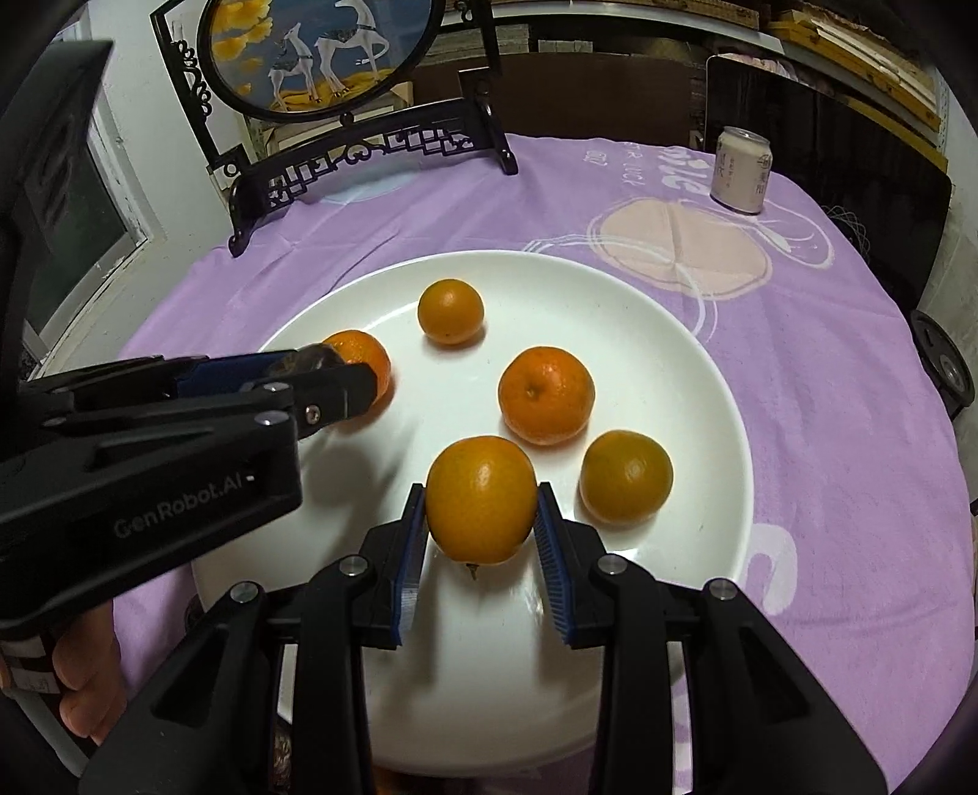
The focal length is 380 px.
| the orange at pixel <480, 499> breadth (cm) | 3.2 |
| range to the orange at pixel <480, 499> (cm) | 9.9 |
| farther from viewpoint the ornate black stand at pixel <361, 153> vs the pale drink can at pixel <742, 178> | ornate black stand |
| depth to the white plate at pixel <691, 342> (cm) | 15.8 |
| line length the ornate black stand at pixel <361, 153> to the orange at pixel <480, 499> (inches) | 19.5 |
